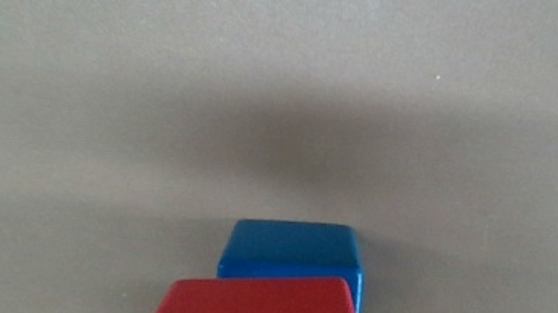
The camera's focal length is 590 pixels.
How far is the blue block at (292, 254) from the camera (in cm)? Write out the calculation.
Physical size ≈ 5.3 cm
Endpoints: (229, 236), (362, 274)
Apparent size = √((362 - 229)² + (274 - 236)²) = 138 px
Depth = focal length × physical size / apparent size = 590 × 5.3 / 138 = 22.7 cm
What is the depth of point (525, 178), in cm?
23.7
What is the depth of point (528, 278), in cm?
24.8
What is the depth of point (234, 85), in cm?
23.0
